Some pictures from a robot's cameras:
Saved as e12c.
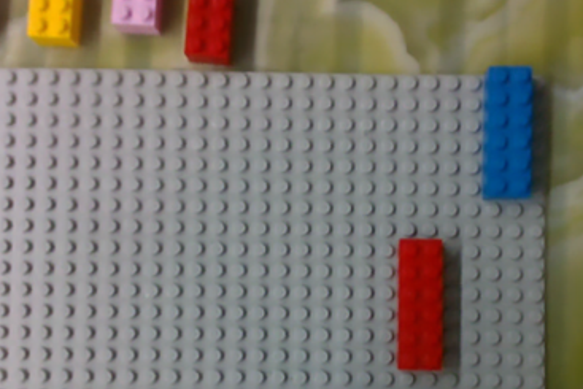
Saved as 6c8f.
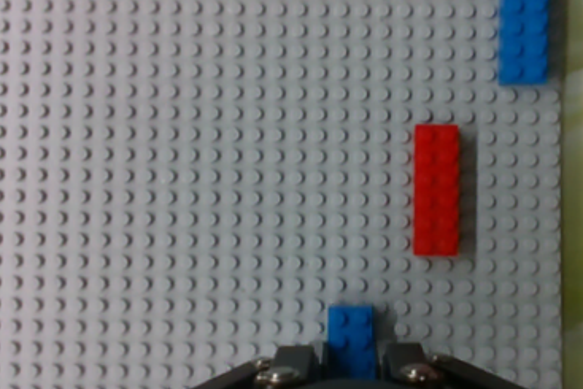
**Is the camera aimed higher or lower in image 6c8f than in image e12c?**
lower

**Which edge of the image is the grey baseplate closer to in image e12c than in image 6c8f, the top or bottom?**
bottom

